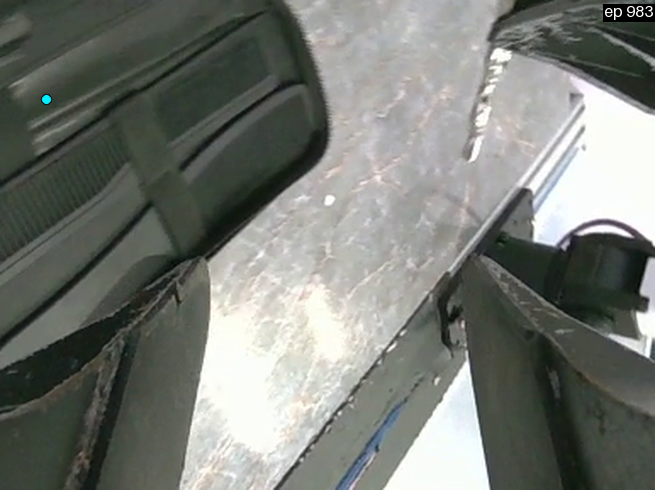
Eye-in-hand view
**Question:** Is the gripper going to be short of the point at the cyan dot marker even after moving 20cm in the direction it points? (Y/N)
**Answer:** N

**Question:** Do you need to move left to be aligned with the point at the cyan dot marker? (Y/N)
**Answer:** Y

